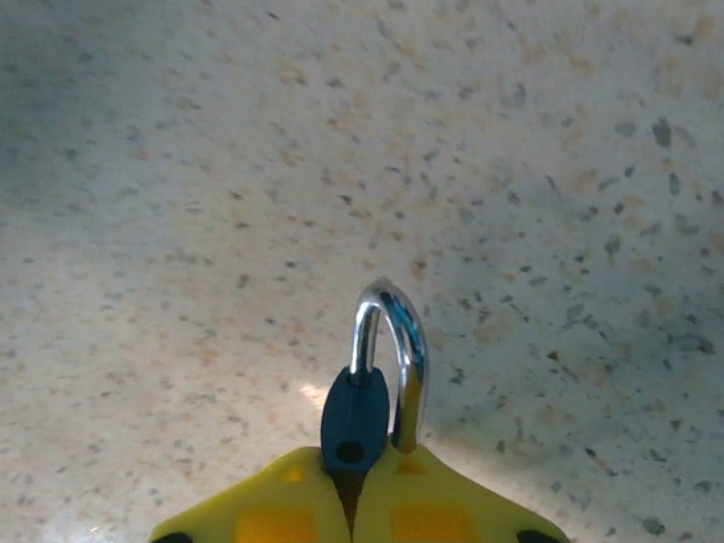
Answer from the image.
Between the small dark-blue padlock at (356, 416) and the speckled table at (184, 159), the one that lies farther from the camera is the speckled table.
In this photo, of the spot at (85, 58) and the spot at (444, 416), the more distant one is the spot at (85, 58).
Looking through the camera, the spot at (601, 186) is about 4 inches away.
